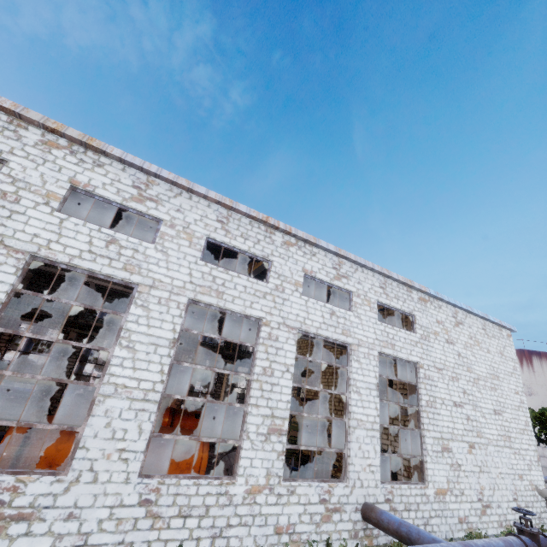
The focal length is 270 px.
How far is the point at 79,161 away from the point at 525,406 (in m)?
26.9

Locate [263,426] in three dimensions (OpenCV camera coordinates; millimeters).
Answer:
(-333, 5193, 9258)

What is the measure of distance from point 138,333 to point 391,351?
11.2 meters

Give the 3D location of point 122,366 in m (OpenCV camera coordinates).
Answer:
(-4.35, 2.67, 7.89)

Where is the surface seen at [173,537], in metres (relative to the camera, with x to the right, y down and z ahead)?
(-2.64, 7.00, 7.26)

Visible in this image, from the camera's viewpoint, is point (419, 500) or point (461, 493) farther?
point (461, 493)

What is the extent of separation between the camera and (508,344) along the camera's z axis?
18906 mm

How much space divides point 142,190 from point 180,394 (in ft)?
67.9

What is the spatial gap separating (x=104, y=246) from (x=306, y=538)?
11.4 metres

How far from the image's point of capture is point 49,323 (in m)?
21.1

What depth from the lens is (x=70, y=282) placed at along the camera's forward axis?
23156 mm

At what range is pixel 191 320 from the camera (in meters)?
27.2

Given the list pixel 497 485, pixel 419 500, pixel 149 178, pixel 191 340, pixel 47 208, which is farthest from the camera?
pixel 191 340

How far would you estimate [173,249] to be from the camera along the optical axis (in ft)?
31.8

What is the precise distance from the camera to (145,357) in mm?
8227

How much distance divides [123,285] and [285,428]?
7.34m

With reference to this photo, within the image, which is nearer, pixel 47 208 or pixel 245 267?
pixel 47 208

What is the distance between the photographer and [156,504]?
730 centimetres

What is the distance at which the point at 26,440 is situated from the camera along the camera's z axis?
855 centimetres

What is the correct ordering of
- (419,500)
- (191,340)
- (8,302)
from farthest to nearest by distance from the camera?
(191,340)
(419,500)
(8,302)

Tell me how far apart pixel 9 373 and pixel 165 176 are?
7355 mm

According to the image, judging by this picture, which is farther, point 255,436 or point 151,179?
point 151,179

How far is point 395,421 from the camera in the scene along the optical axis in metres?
14.9
